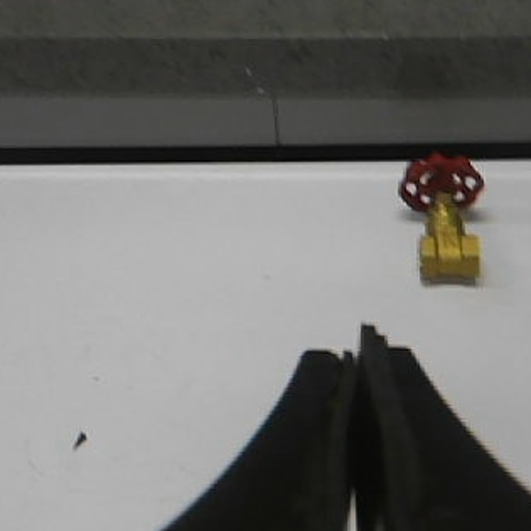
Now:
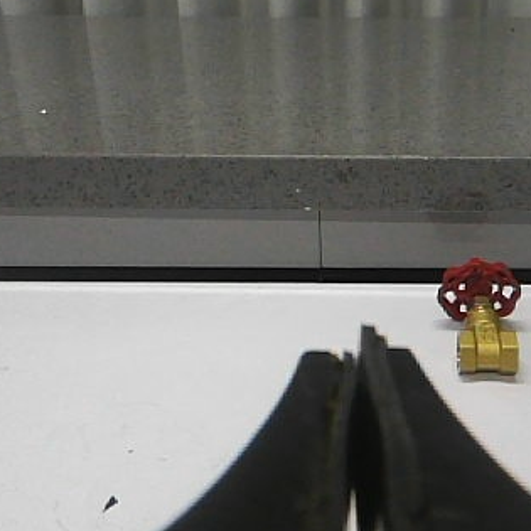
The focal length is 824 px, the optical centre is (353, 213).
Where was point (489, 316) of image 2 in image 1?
[451, 217]
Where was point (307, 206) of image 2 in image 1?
[260, 88]
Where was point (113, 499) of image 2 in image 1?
[83, 436]
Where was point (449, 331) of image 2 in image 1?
[409, 223]
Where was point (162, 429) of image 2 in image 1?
[125, 350]
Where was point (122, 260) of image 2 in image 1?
[65, 141]
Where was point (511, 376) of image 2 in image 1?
[471, 280]
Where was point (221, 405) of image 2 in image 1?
[183, 320]
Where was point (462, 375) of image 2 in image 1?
[424, 280]
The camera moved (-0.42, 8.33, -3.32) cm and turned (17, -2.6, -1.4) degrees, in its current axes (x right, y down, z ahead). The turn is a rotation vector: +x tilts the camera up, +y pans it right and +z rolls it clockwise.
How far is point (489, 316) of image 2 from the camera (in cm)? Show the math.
In image 1: (451, 217)
Lens distortion: small
Corrected for the turn = (451, 217) rotated by (-17, 2.6, 1.4) degrees = (492, 473)
Parallax in y = 473 - 316 = 157 px
Pixels from centre = 473 - 213 = 260 px
Depth = (focal length × move down - pixels from centre × move ahead) / parallax = (824 × 8.33 - 260 × (-3.32)) / 157 = (6863.92 - (-863.2)) / 157 = 7727.12 / 157 = 49.2 cm
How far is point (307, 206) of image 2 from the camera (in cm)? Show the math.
In image 1: (260, 88)
Lens distortion: small
Corrected for the turn = (260, 88) rotated by (-17, 2.6, 1.4) degrees = (298, 333)
Parallax in y = 333 - 206 = 127 px
Pixels from centre = 333 - 213 = 120 px
Depth = (focal length × move down - pixels from centre × move ahead) / parallax = (824 × 8.33 - 120 × (-3.32)) / 127 = (6863.92 - (-398.4)) / 127 = 7262.32 / 127 = 57.2 cm
